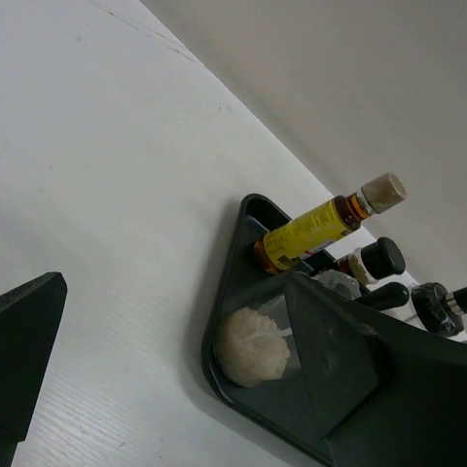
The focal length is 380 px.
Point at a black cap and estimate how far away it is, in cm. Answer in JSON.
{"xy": [381, 257], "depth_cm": 36.5}
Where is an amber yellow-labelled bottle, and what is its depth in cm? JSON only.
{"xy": [307, 233], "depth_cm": 36.1}
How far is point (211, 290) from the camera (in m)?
0.345
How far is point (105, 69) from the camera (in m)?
0.396
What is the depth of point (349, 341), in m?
0.091
